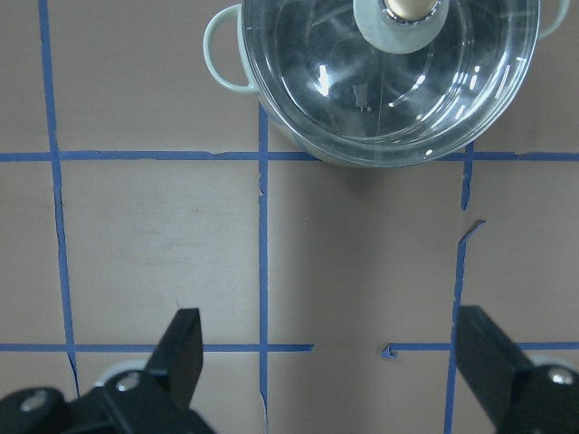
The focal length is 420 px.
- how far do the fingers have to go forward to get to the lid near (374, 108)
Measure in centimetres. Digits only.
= 31
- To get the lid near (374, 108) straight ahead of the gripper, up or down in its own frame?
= up
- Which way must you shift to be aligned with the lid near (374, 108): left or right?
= right
